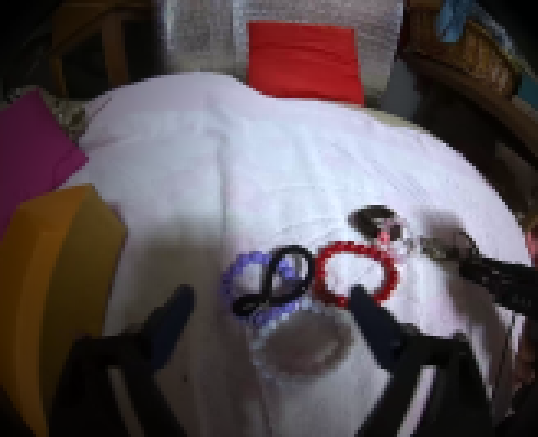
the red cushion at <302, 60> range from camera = 49.1 cm
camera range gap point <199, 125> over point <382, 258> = 17.1 cm
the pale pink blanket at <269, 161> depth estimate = 23.5 cm
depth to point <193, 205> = 18.9 cm
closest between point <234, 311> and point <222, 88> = point <234, 311>
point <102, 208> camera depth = 12.4 cm
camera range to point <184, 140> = 28.4 cm
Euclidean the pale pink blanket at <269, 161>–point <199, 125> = 18.0 cm
